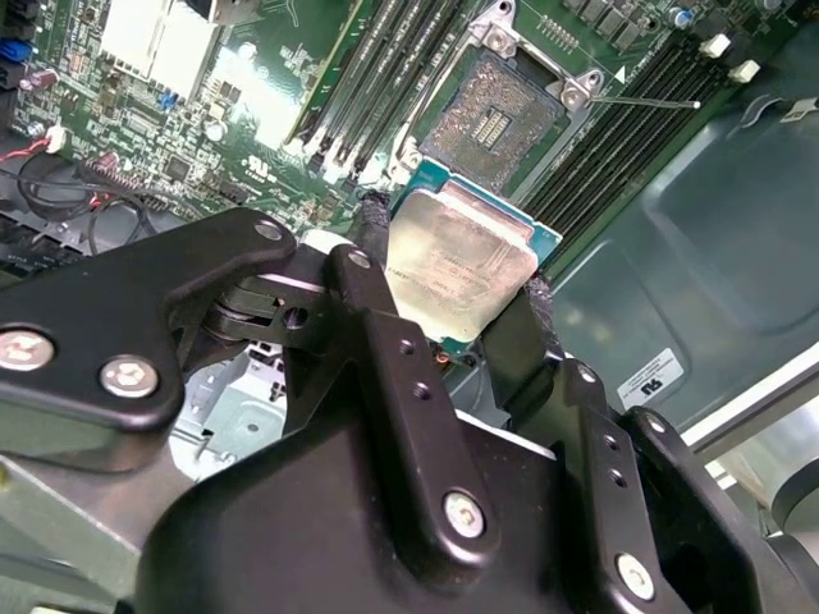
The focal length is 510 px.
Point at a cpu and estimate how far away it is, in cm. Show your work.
Location: (461, 262)
Endpoints: (390, 221), (512, 296)
Apparent span = sqrt((512 - 390)**2 + (296 - 221)**2) = 143 px
Physical span ~ 4.2 cm
Distance from the camera = focal length * physical span / apparent span = 510 * 4.2 / 143 = 15.0 cm
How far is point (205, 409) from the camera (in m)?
0.29
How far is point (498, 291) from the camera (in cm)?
14.8
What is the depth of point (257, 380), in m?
0.26
